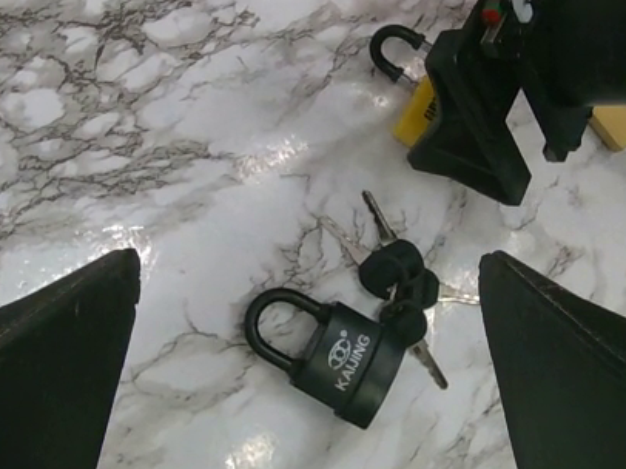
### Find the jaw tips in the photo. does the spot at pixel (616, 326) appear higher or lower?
lower

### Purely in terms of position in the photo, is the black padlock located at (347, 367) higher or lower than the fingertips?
lower

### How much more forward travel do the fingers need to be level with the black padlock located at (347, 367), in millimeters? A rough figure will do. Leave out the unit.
55

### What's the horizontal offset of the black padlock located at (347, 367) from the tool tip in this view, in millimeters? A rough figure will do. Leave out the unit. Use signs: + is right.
+15

